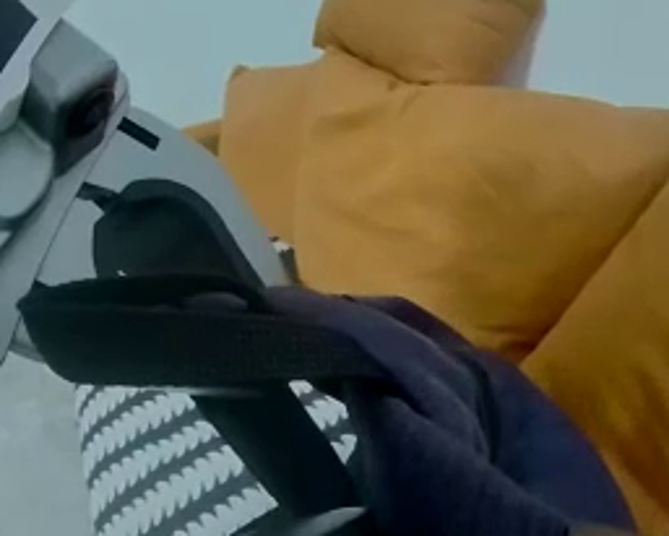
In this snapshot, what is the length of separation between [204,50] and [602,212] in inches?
58.13

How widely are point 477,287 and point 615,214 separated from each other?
0.428 ft

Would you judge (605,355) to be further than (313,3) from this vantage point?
No

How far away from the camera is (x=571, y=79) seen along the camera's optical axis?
0.362 meters

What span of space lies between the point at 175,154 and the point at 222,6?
139.5 centimetres

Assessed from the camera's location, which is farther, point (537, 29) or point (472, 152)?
point (537, 29)

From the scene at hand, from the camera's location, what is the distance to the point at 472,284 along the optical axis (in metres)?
0.318

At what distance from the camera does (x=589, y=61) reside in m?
0.335

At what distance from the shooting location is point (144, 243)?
159mm

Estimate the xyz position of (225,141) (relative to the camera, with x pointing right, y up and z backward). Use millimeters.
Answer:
(-256, 287, -922)

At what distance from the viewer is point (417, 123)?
356 millimetres

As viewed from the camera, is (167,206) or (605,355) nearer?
(167,206)

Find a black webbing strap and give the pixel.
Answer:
(186, 329)

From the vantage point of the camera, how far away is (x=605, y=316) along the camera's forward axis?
0.599 feet

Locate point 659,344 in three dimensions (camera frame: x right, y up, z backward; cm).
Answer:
(15.7, -3.6, -14.6)

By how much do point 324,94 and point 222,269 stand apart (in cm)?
38.4

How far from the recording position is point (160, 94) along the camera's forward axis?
149.1 centimetres

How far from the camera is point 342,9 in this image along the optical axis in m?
0.521
